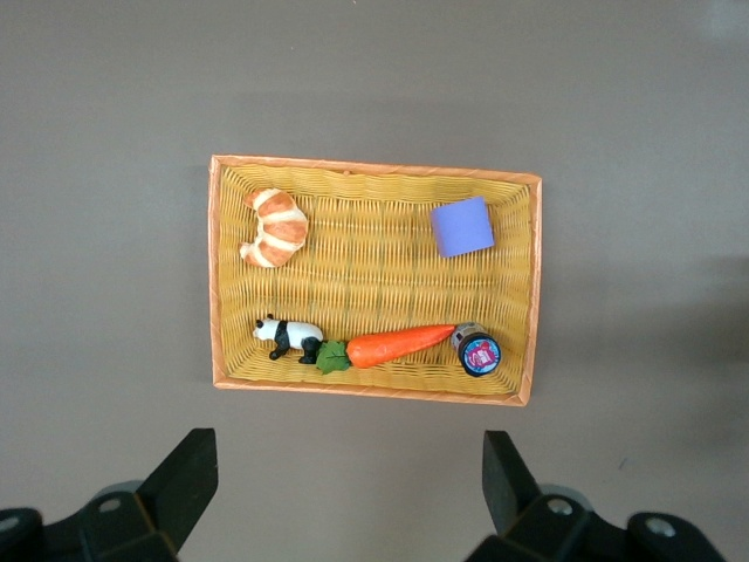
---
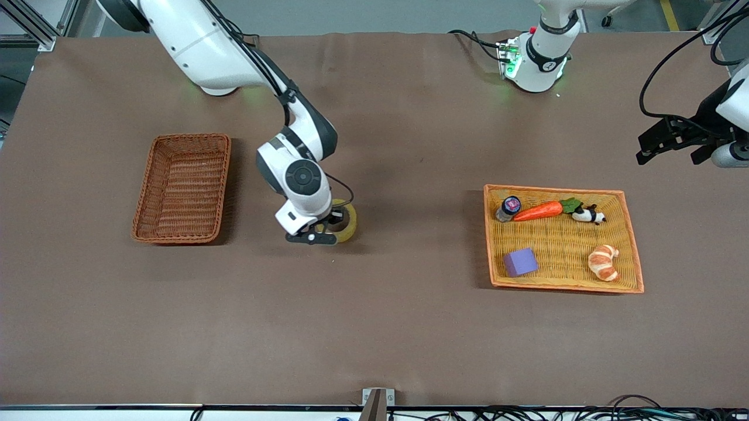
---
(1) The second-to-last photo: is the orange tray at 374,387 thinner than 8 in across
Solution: No.
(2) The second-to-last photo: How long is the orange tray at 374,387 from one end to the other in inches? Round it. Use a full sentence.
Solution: The estimated length of the orange tray at 374,387 is 16 in.
